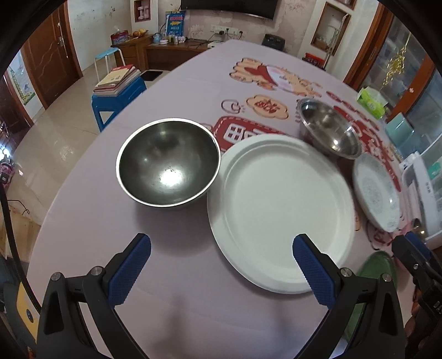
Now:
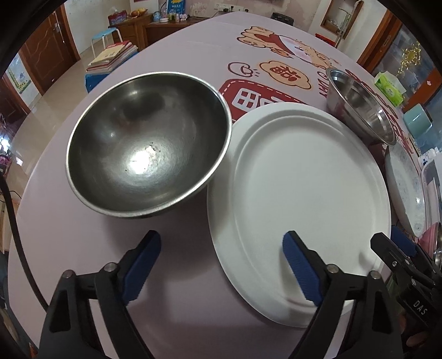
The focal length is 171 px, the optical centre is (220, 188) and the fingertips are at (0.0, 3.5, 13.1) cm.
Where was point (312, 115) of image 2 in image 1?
[284, 142]
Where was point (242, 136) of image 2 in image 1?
[230, 161]
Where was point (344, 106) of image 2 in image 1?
[310, 132]
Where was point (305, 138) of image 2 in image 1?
[277, 160]
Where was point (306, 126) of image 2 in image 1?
[279, 151]
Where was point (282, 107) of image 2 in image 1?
[260, 138]
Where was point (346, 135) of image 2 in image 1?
[312, 155]
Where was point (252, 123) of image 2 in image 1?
[237, 152]
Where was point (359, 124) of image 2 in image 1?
[323, 145]
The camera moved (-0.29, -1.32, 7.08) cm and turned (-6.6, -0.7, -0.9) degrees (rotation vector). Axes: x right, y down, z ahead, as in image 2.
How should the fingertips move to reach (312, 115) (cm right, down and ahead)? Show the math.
Same point in image 1: (284, 142)
Lens distortion: too large to triangulate
Depth ≈ 16.2 cm
Right of the camera ≈ 10.5 cm
Down from the camera ≈ -8.3 cm
Offset = (right, down, depth) − fingertips = (10.5, -8.3, 16.2) − (0.0, 3.5, 13.1) = (10.5, -11.8, 3.1) cm
Between the fingers? no
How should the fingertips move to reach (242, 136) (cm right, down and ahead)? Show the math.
Same point in image 1: (230, 161)
Lens distortion: small
With the camera's turn undone = (230, 161) rotated by (6.6, 0.7, 0.9) degrees = (233, 140)
Parallax in x = 233 − 242 = -9 px, too small to triangulate
Depth ≈ 14.1 cm
Right of the camera ≈ 2.0 cm
Down from the camera ≈ -4.4 cm
Offset = (right, down, depth) − fingertips = (2.0, -4.4, 14.1) − (0.0, 3.5, 13.1) = (2.0, -7.9, 1.0) cm
Between the fingers? no
